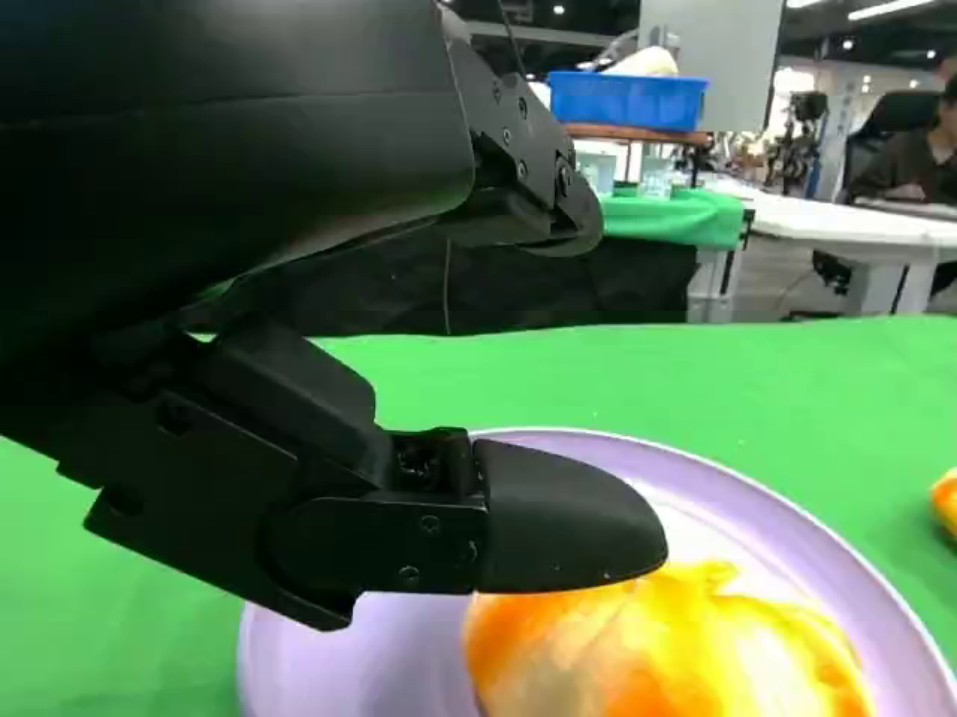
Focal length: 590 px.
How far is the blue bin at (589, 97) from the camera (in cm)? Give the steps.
True size ≈ 23.3 cm
Edge pixels: (552, 97), (702, 105)
Size in the image = √((702 − 552)² + (105 − 97)²) = 150 px
Depth = focal length × true size ÷ size in the image = 590 × 23.3 ÷ 150 = 91.6 cm
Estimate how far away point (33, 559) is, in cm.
21.7
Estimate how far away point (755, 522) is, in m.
0.223
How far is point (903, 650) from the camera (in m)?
0.164
